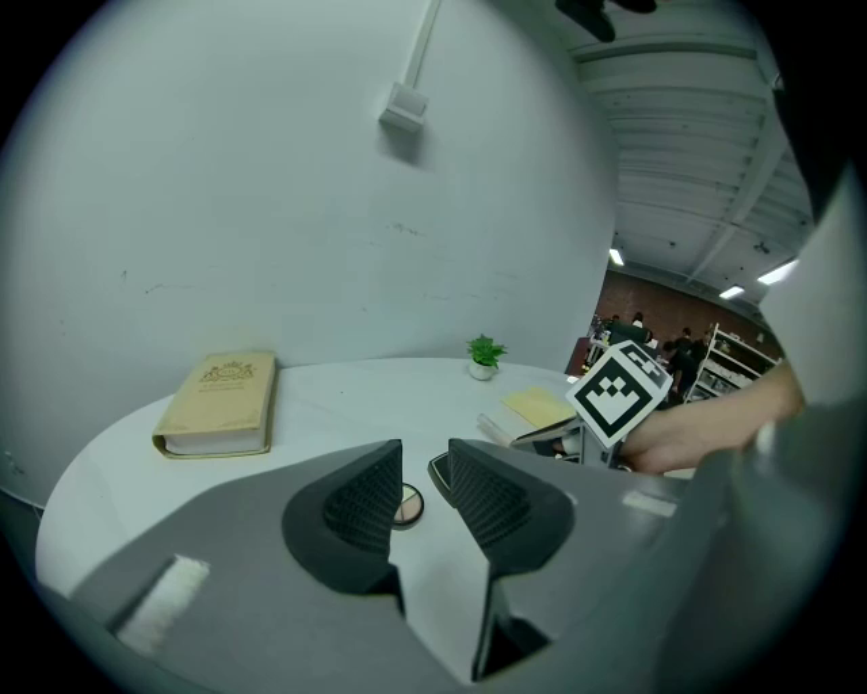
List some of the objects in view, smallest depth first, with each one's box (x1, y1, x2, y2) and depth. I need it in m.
round makeup compact: [393, 483, 424, 529]; 0.178 m
yellow notepad: [503, 388, 576, 428]; 0.402 m
small green potted plant: [467, 333, 507, 381]; 0.466 m

